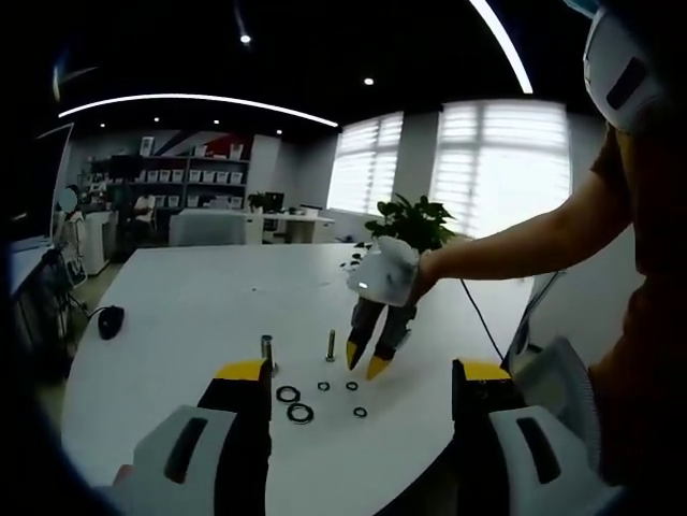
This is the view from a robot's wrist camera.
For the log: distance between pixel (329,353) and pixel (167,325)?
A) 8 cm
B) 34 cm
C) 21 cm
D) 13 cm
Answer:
B
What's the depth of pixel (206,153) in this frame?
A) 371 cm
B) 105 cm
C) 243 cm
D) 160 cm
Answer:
A
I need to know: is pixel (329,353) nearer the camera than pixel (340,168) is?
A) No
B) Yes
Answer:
B
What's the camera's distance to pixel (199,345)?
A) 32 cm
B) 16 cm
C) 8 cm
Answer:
A
